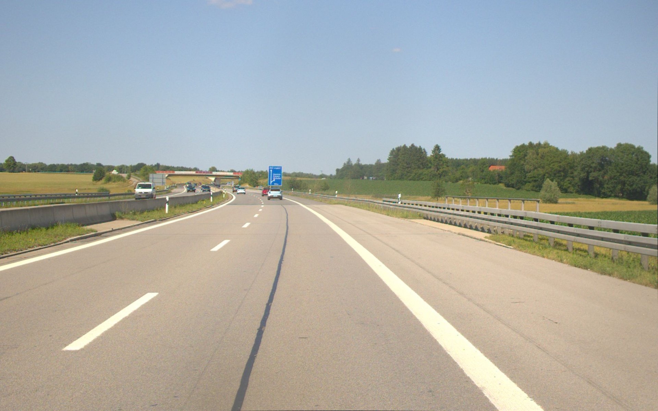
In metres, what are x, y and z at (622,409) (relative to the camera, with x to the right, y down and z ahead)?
(2.06, 1.44, 8.17)

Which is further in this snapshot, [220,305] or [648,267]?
[648,267]

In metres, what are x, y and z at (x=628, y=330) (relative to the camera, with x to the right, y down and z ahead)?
(3.25, 1.38, 12.65)

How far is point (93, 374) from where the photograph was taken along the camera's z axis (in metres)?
9.57

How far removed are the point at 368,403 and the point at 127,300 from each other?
812 centimetres

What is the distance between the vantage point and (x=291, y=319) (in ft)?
44.7

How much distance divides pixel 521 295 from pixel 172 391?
8847mm

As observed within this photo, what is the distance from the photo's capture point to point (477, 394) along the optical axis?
8.76 metres

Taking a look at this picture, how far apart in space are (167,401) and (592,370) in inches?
145

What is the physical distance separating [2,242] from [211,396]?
21.4 meters

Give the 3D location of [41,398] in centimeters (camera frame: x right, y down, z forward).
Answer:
(-208, 142, 856)

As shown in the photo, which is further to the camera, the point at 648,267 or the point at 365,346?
the point at 648,267

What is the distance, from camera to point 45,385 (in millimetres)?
9078

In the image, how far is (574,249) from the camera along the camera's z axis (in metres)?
27.0

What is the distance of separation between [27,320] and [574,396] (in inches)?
286

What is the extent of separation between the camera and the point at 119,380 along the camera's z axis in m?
9.30

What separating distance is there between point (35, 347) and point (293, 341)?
8.22 feet

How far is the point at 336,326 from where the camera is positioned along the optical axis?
12923 millimetres

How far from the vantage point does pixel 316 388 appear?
8.98 m

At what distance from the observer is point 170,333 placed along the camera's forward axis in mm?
12221

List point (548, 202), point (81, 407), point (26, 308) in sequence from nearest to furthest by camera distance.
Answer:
1. point (81, 407)
2. point (26, 308)
3. point (548, 202)

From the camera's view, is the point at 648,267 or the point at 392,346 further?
the point at 648,267

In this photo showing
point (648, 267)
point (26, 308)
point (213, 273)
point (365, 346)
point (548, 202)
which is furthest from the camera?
point (548, 202)
